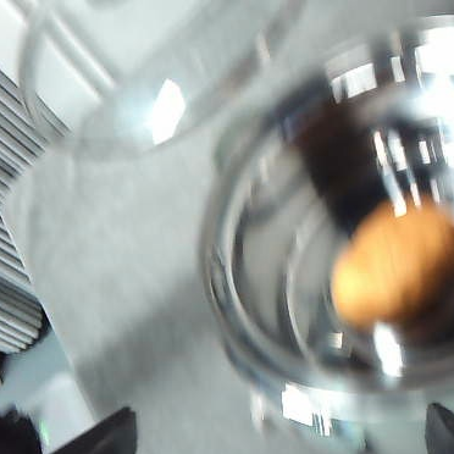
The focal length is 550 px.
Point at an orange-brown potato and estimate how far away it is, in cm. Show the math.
Position in the image: (400, 261)
Opposite edges: (346, 321), (445, 211)
Apparent span = √((445 - 346)² + (321 - 211)²) = 148 px
Real span ≈ 9.0 cm
Depth = focal length · real span / apparent span = 550 · 9.0 / 148 = 33.4 cm
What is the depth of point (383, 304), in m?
0.330
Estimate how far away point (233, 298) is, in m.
0.338
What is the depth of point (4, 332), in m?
1.604
